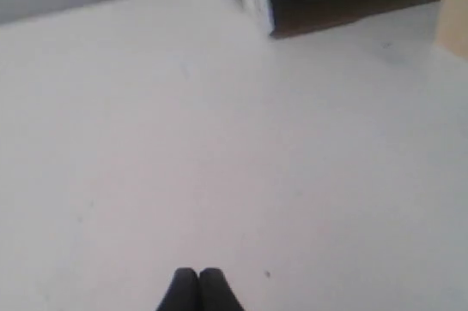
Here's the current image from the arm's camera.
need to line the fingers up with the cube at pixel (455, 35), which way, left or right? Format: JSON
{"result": "right"}
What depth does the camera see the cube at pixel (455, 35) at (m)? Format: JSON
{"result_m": 0.412}
